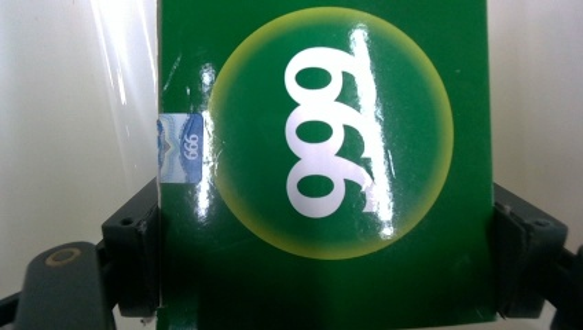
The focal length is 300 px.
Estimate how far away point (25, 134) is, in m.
0.148
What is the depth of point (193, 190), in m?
0.059
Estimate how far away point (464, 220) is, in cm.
6.1
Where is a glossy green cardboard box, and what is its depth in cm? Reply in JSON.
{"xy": [325, 121], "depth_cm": 5.8}
